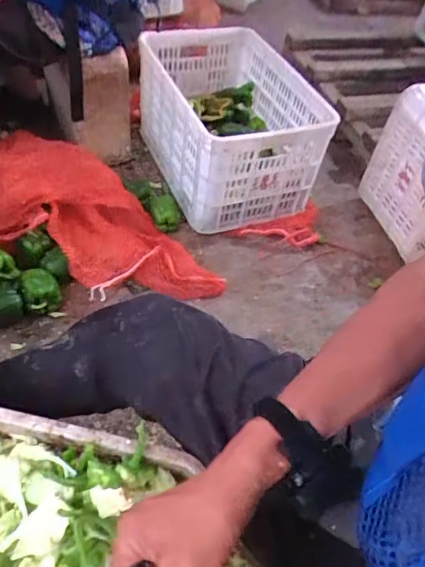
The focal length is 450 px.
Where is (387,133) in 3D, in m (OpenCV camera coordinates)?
(0.434, -0.371, 1.120)

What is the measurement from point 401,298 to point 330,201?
97.5 centimetres

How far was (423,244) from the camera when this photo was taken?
111.2cm

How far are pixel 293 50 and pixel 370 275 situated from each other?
2.840 feet

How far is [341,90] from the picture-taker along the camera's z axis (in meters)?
1.408

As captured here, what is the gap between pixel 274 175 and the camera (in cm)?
108.9

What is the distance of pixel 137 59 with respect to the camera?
1198 mm

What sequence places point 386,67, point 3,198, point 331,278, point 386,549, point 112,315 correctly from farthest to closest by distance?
point 386,67
point 331,278
point 3,198
point 112,315
point 386,549

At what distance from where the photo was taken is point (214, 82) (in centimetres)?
133.7

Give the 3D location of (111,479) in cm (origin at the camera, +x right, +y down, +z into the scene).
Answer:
(-11.0, 21.3, 49.3)

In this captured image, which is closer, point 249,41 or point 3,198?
point 3,198

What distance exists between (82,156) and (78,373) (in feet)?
2.293

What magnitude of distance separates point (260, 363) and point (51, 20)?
0.940m

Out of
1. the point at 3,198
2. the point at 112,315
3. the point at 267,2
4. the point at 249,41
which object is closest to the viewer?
the point at 112,315

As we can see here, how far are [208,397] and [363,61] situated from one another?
139.7 centimetres

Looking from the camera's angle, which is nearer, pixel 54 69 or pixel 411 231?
pixel 411 231

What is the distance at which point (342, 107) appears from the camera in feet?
4.486

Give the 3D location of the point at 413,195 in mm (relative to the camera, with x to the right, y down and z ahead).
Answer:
(495, -216, 1114)

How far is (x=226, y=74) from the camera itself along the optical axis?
131.6 cm

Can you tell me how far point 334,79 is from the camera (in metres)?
1.421

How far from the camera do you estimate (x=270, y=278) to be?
1099 millimetres

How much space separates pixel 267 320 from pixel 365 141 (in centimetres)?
63.6

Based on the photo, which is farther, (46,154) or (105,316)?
(46,154)
